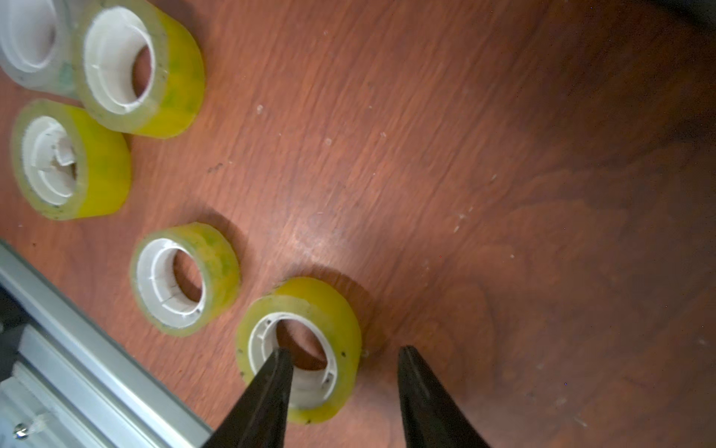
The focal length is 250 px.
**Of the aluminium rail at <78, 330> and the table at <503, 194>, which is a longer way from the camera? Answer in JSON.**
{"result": "aluminium rail"}

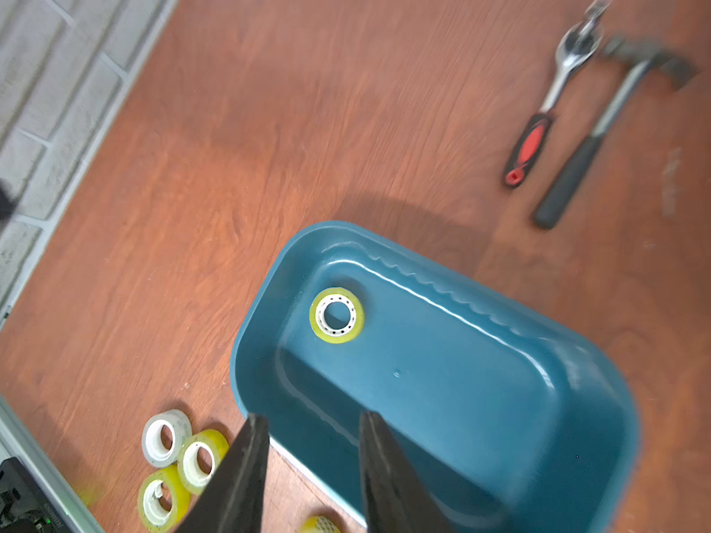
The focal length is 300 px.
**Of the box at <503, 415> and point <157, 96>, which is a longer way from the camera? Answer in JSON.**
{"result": "point <157, 96>"}

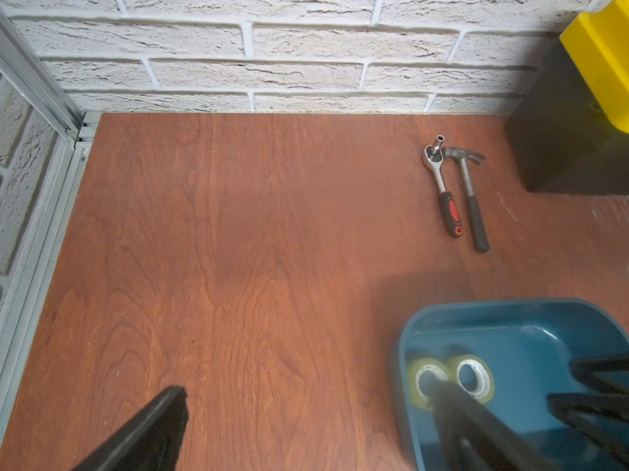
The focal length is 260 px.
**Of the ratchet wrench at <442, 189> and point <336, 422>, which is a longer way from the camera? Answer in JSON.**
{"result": "ratchet wrench at <442, 189>"}

